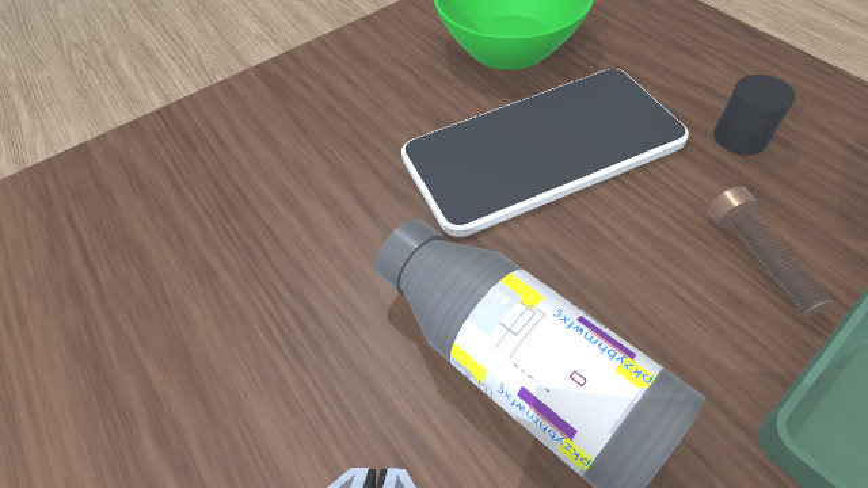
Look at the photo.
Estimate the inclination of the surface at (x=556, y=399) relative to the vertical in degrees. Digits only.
49

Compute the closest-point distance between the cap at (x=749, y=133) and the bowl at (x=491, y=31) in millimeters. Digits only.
89

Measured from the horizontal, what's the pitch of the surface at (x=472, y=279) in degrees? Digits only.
4

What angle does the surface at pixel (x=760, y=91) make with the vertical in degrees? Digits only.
90

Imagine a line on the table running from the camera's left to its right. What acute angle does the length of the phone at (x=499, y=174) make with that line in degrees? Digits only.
24

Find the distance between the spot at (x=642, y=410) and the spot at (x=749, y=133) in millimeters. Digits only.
177

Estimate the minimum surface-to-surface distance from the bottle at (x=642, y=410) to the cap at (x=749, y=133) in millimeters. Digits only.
144

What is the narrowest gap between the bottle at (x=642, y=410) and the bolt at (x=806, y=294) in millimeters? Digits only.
71

